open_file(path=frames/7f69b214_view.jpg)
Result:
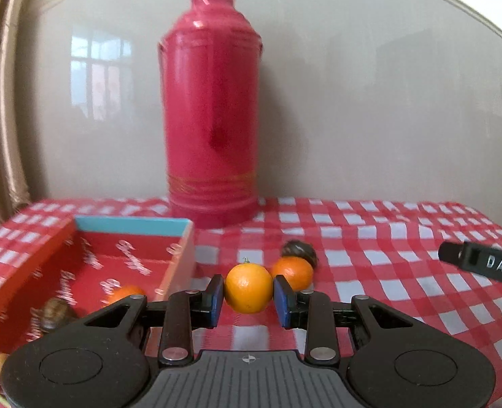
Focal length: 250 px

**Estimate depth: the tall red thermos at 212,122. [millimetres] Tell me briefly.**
It's 284 millimetres away.

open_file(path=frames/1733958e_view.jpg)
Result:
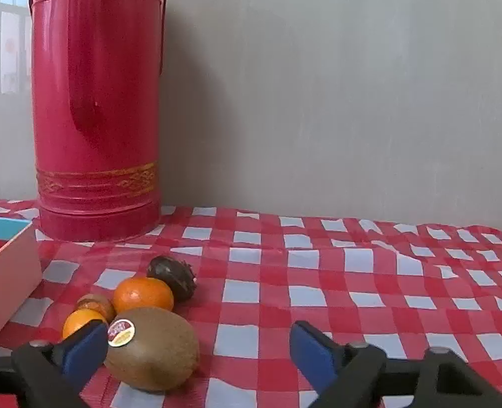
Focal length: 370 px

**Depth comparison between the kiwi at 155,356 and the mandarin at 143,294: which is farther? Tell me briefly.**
The mandarin.

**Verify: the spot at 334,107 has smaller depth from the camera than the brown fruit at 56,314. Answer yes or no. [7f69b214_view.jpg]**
No

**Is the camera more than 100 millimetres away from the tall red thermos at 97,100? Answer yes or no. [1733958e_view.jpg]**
Yes

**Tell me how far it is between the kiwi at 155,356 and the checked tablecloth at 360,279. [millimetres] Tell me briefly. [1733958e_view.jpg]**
I get 223 millimetres.

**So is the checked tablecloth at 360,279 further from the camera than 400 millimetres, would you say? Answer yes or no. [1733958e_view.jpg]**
No

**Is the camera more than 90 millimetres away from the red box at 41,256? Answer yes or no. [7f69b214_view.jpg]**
Yes

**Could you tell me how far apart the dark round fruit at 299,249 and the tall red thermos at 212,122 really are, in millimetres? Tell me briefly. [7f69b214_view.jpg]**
The distance is about 175 millimetres.

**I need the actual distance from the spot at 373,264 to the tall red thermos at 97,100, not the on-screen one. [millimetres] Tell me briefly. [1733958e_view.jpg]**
It's about 311 millimetres.

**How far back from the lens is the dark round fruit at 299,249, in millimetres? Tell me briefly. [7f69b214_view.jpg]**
The dark round fruit at 299,249 sits about 262 millimetres away.

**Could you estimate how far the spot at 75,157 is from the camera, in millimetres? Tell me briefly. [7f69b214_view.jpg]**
I'd say 487 millimetres.

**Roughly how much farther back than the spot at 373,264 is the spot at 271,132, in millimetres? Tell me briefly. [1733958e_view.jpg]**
Something like 139 millimetres.

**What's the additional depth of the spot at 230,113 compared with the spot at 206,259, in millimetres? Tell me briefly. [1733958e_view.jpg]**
139 millimetres, approximately.

